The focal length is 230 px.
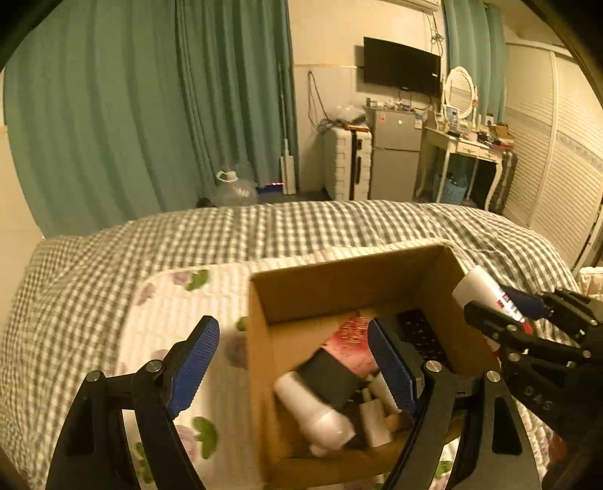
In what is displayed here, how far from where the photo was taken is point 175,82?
128.1 cm

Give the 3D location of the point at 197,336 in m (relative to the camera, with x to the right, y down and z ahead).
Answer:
(-0.041, 0.034, 0.091)

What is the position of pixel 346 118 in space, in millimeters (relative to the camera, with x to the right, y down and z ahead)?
(378, -978, 1378)

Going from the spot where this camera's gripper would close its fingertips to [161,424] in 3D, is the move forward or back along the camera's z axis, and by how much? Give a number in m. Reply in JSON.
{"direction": "back", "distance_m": 0.084}

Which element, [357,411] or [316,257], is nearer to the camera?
[357,411]

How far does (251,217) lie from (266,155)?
5.554ft

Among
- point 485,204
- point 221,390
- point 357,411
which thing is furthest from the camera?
point 485,204

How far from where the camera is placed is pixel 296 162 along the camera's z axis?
6.347 feet

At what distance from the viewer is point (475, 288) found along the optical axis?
5.18 inches

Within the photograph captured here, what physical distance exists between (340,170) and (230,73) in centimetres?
122.2

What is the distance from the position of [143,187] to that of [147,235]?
95.0 cm

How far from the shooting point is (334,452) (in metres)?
0.165

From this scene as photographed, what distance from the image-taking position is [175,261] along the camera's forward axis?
350 mm

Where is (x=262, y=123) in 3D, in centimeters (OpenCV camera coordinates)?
(-25.4, -115.1, 172.7)

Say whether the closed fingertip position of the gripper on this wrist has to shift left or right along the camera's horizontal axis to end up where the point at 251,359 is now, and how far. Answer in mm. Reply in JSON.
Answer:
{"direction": "left", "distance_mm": 30}

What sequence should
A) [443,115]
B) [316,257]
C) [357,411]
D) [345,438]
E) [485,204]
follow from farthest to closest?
[485,204] > [443,115] > [316,257] > [357,411] > [345,438]

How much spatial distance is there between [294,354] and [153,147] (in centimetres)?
148.6

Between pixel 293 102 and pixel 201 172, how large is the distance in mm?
1010

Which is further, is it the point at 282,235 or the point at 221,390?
the point at 282,235

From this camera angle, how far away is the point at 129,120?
0.850 metres

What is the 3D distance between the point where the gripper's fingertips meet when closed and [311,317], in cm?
16.5

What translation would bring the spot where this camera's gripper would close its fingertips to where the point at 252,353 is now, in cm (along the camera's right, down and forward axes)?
(-3.0, 3.8, 3.3)

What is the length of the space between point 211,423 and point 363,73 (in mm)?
2098

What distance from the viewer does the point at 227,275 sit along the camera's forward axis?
335 millimetres

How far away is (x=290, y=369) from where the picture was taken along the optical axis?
0.811 ft

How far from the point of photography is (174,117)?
1364mm

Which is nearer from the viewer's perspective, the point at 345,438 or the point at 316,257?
the point at 345,438
